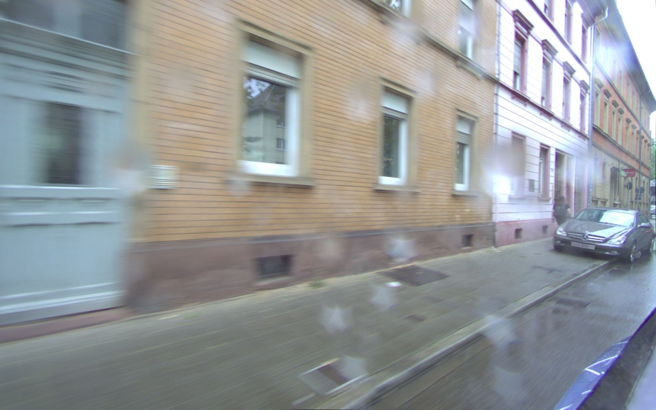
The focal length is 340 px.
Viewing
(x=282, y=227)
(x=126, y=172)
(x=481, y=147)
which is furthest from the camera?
(x=481, y=147)

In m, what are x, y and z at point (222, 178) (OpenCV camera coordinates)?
(-1.30, -0.28, 4.34)

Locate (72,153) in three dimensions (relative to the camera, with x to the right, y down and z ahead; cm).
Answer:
(-261, -48, 352)

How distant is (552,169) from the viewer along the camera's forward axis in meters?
13.3

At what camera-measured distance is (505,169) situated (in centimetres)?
1031

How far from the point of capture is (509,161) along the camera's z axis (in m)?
10.5

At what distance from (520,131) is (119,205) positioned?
1150cm

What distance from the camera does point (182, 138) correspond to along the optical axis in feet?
13.2

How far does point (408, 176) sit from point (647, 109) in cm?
4071

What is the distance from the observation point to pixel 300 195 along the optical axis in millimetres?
5159

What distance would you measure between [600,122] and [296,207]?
2210 cm

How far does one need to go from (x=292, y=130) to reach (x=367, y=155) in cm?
154

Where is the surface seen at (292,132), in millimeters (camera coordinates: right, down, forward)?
(-485, -1044, 5324)

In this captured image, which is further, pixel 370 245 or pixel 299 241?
pixel 370 245

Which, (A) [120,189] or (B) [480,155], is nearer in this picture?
(A) [120,189]

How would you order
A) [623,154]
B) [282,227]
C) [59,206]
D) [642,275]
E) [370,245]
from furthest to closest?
[623,154]
[642,275]
[370,245]
[282,227]
[59,206]

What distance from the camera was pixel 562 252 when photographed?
9.88 m

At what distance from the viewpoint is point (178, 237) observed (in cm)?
398

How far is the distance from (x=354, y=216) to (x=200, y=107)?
10.1 feet

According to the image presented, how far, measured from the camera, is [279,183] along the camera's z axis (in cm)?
492

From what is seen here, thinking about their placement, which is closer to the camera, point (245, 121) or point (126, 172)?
point (126, 172)

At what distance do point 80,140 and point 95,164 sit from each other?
0.26 meters

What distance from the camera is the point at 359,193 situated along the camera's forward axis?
19.9 feet
